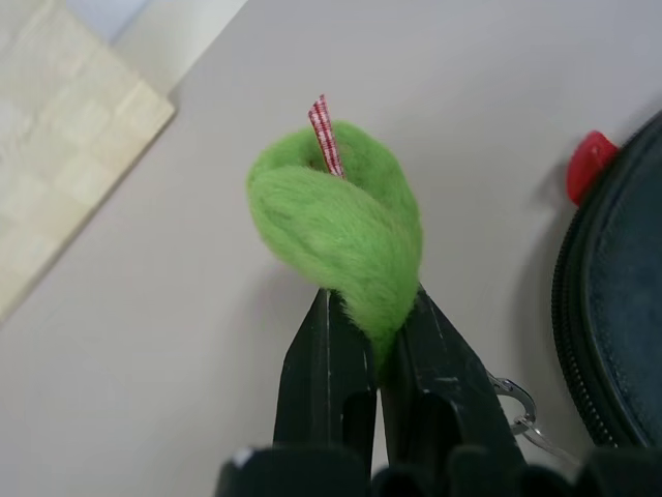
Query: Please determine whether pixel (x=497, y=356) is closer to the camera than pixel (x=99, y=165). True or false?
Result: true
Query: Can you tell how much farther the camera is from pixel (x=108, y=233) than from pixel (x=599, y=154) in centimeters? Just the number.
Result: 16.4
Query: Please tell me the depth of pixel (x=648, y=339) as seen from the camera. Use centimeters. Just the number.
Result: 11.6
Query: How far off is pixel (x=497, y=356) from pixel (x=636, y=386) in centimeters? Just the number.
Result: 4.1
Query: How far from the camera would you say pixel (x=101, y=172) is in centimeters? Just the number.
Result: 30.8
